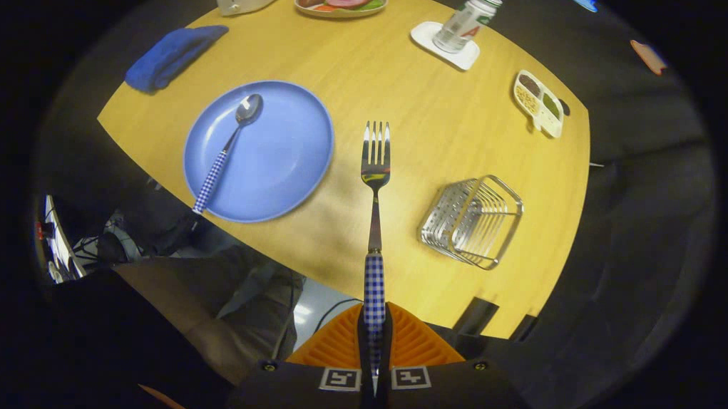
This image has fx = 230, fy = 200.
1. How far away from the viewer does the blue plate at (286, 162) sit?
Depth: 29.1 centimetres.
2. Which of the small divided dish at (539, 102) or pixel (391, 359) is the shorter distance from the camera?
The closer one is pixel (391, 359).
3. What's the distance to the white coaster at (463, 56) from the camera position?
Depth: 34.2 centimetres.
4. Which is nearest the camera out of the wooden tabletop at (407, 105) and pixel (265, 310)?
The wooden tabletop at (407, 105) sits closer.
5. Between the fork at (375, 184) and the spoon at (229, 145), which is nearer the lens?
The closer one is the fork.
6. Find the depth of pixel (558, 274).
34.7 centimetres from the camera.
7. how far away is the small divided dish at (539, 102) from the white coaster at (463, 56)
Estimated: 20.7 centimetres.
